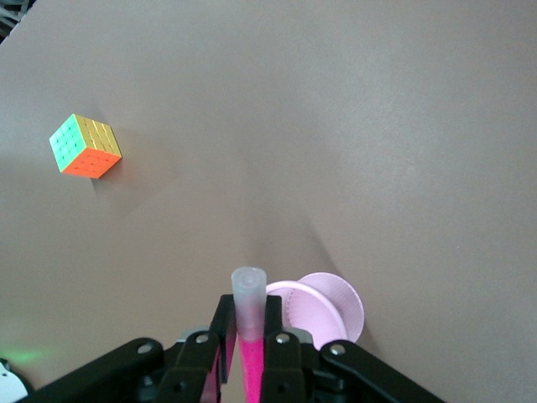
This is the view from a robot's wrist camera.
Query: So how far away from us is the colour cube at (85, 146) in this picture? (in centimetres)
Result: 42.3
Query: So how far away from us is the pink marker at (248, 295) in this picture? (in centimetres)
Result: 14.7
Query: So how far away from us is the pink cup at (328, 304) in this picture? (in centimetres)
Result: 24.1
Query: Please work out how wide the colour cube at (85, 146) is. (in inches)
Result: 3.8
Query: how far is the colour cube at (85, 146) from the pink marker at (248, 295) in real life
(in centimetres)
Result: 38.0
